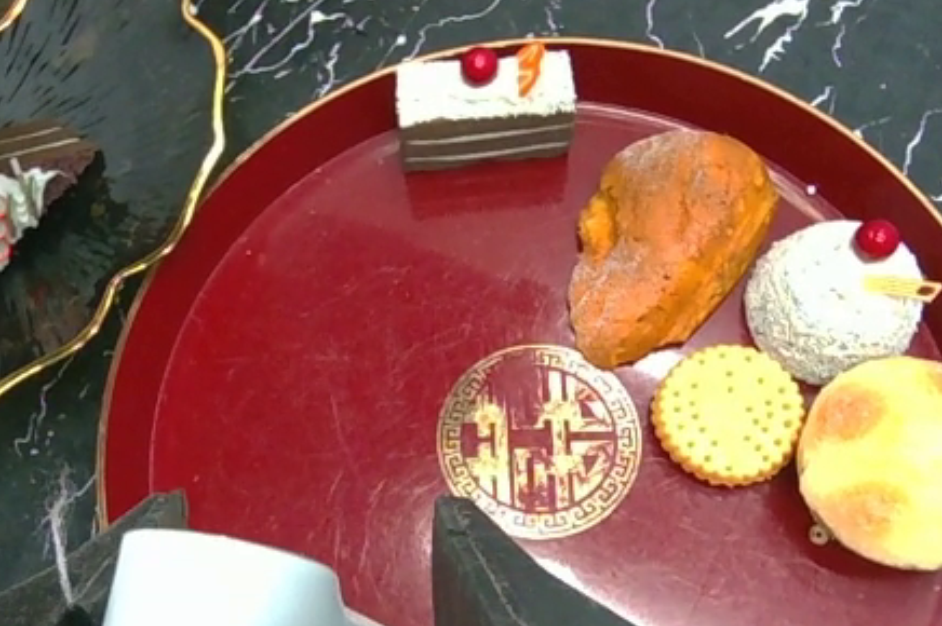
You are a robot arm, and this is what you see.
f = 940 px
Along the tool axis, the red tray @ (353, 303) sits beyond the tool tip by 17.6 cm.
